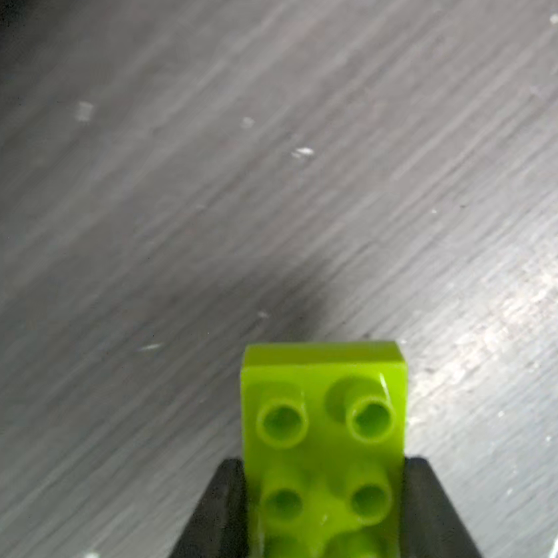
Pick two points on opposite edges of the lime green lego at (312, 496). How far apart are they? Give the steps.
True size ≈ 2.9 cm
Edges: (248, 496), (400, 496)
Size in the image = 400 - 248 = 152 px
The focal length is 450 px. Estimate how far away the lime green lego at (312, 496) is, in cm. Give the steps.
Depth = focal length * true size / size in the image = 450 * 2.9 / 152 = 8.6 cm
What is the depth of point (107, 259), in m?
0.113
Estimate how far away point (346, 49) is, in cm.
10.9
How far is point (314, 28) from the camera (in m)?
0.108
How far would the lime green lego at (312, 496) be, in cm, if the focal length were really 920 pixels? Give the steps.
Depth = focal length * true size / size in the image = 920 * 2.9 / 152 = 17.6 cm
